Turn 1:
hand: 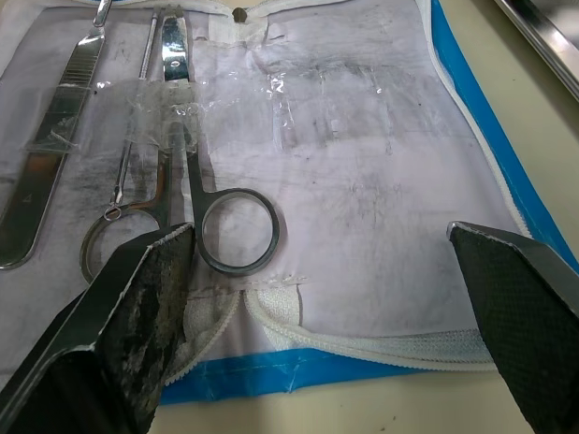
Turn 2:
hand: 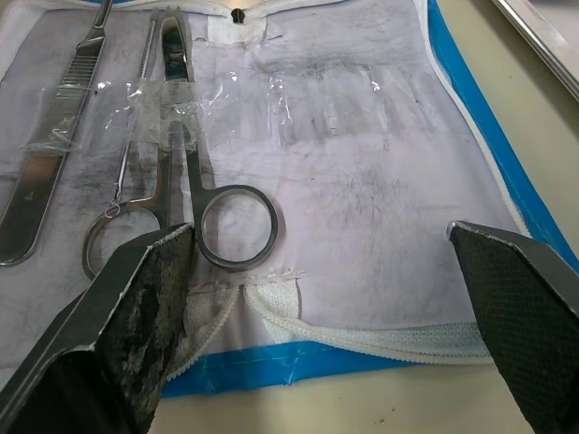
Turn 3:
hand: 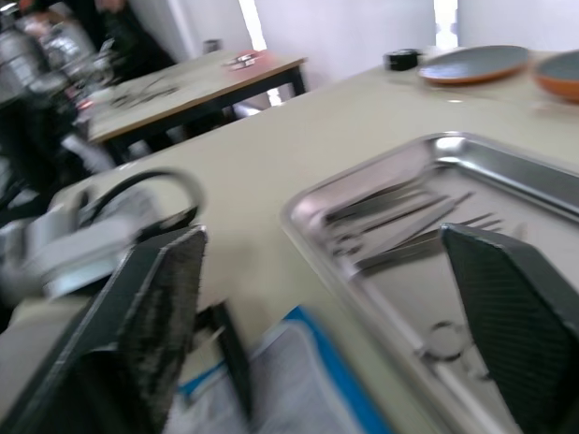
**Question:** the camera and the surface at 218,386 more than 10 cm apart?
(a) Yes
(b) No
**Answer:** (a) Yes

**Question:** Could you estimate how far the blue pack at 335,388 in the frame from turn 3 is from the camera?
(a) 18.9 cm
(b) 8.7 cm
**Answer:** (a) 18.9 cm

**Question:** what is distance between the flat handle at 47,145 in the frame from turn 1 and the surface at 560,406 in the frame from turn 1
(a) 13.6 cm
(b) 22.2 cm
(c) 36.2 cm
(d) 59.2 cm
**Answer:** (a) 13.6 cm

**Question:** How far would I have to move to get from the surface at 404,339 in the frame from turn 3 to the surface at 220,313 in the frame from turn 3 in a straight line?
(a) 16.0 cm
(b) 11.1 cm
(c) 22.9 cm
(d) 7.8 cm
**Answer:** (b) 11.1 cm

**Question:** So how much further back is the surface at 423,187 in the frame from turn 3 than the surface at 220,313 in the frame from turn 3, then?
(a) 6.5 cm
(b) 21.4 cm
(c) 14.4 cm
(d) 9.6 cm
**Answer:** (d) 9.6 cm

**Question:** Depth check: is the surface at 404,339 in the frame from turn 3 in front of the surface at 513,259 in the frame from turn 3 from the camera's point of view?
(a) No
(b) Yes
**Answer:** (a) No

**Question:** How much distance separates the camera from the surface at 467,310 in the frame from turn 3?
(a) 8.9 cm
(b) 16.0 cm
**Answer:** (a) 8.9 cm

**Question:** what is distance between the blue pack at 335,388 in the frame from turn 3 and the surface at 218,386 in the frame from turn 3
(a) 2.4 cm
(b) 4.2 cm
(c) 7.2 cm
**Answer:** (c) 7.2 cm

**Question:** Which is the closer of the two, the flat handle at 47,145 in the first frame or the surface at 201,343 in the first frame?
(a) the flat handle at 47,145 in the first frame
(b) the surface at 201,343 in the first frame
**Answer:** (b) the surface at 201,343 in the first frame

